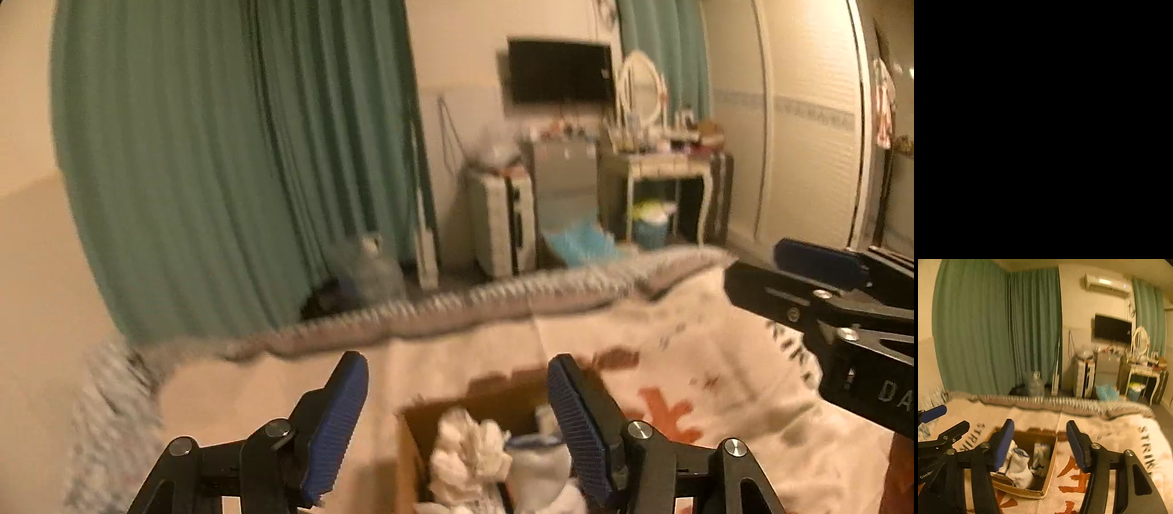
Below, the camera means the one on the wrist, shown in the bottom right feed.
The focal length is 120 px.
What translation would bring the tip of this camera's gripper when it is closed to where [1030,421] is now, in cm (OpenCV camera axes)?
(-6.2, 11.9, 40.3)

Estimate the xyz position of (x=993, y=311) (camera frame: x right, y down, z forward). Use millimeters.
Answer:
(-718, -1070, 1358)

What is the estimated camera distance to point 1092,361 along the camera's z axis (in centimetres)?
163.5

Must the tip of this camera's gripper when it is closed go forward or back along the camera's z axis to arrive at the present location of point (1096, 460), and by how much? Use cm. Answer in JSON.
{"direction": "back", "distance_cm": 6.4}

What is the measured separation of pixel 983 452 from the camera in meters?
0.07

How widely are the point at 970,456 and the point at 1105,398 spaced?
1.55m

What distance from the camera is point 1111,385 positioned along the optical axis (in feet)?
5.24

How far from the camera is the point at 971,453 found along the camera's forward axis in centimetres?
6.6

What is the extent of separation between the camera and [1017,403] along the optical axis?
64.0 centimetres

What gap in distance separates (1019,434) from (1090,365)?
5.007ft

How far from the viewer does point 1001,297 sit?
1472mm

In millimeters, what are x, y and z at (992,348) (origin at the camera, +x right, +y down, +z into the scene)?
(-727, -530, 1489)

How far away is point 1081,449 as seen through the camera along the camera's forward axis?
7.8cm

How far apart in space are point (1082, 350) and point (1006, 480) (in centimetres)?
188.9

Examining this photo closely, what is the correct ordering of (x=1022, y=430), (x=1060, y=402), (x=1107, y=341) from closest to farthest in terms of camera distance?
(x=1022, y=430) → (x=1060, y=402) → (x=1107, y=341)

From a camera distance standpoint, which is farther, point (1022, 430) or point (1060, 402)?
point (1060, 402)

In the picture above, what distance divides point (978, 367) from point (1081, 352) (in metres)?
1.48

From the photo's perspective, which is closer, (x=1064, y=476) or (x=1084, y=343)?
(x=1064, y=476)

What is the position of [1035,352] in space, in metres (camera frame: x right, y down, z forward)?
(-0.188, -0.627, 2.150)

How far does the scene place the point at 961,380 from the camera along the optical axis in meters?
1.01

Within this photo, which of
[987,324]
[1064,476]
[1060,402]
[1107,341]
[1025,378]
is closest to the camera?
[1064,476]

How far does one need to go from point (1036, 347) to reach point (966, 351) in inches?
51.45

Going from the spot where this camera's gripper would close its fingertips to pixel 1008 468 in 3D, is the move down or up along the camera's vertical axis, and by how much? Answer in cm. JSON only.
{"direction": "down", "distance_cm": 19.6}

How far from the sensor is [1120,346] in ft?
5.72

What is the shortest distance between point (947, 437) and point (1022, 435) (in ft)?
0.94

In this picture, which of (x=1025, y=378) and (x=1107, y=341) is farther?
(x=1025, y=378)

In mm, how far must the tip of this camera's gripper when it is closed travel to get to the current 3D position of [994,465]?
74
